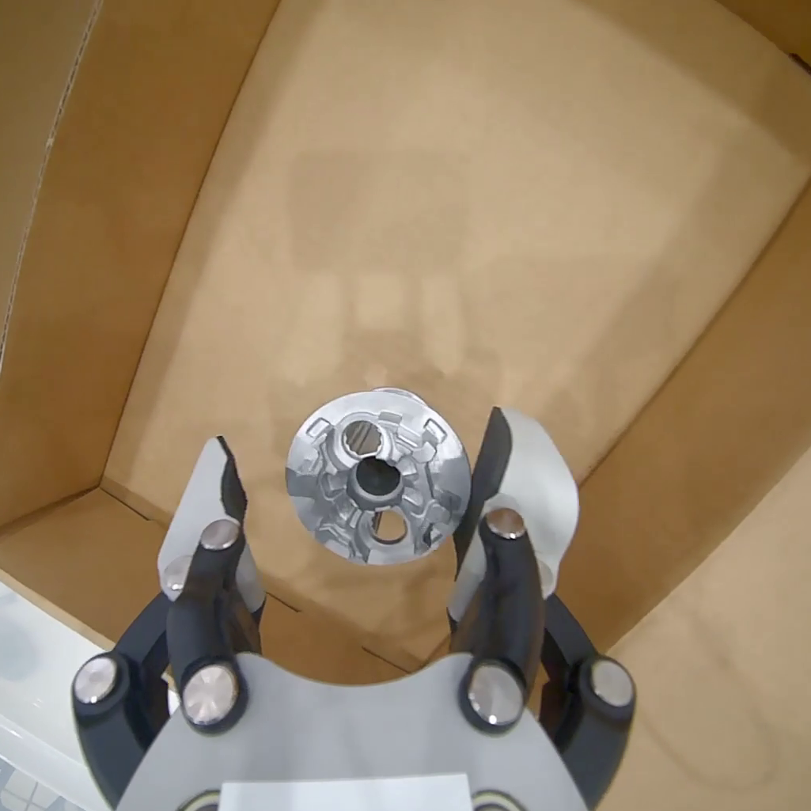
- Can I get the width of the metal hub at column 376, row 486? Report lengths in cm. Round it.
- Approximately 5 cm.
